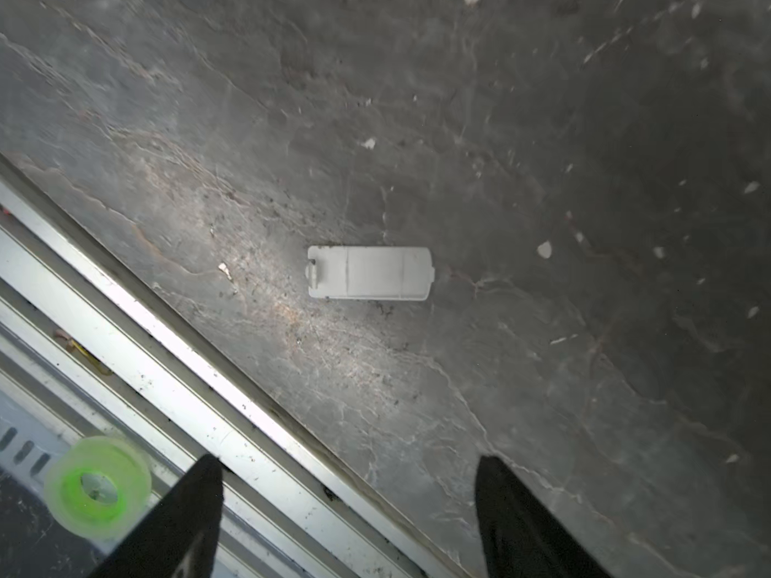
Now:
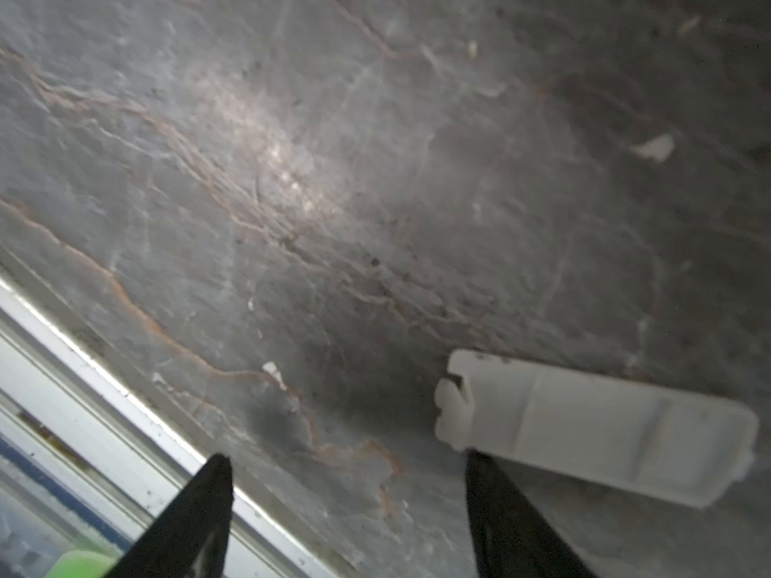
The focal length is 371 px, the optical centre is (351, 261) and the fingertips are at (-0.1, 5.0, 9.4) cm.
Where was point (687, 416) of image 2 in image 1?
[410, 258]
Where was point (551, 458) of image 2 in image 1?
[365, 294]
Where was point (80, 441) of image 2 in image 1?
[96, 344]
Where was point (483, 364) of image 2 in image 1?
[322, 251]
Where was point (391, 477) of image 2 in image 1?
[291, 326]
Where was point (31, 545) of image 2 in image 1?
[44, 447]
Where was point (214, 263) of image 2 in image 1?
[192, 210]
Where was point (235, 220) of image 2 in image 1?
[204, 186]
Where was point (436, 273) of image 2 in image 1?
[298, 203]
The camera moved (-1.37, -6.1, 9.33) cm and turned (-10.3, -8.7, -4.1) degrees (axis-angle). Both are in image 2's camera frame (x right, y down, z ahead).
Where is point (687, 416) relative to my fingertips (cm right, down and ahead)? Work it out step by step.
Match in image 1: (410, 258)
Lens distortion: small
With the camera's turn undone = (410, 258) rotated by (10.3, 8.7, 4.1) degrees = (474, 196)
Parallax in y = 196 - 416 = -220 px
Pixels from centre = 196 - 261 = -65 px
Depth = (focal length · move down - pixels from centre · move ahead) / parallax = (371 · (-6.1) - (-65) · 9.33) / (-220) = (-2263.1 - (-606.45)) / (-220) = -1656.65 / (-220) = 7.5 cm
Right of the camera ≈ 6.8 cm
Down from the camera ≈ 2.9 cm
Offset = (right, down, depth) - fingertips = (6.8, 2.9, 7.5) - (-0.1, 5.0, 9.4) = (6.9, -2.1, -1.9) cm
Between the fingers? no
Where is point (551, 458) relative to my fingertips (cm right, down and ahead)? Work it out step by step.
Match in image 1: (365, 294)
Lens distortion: small
With the camera's turn undone = (365, 294) rotated by (10.3, 8.7, 4.1) degrees = (422, 230)
Parallax in y = 230 - 458 = -228 px
Pixels from centre = 230 - 261 = -31 px
Depth = (focal length · move down - pixels from centre · move ahead) / parallax = (371 · (-6.1) - (-31) · 9.33) / (-228) = (-2263.1 - (-289.23)) / (-228) = -1973.87 / (-228) = 8.7 cm
Right of the camera ≈ 4.7 cm
Down from the camera ≈ 4.3 cm
Offset = (right, down, depth) - fingertips = (4.7, 4.3, 8.7) - (-0.1, 5.0, 9.4) = (4.8, -0.7, -0.7) cm
Between the fingers? maybe
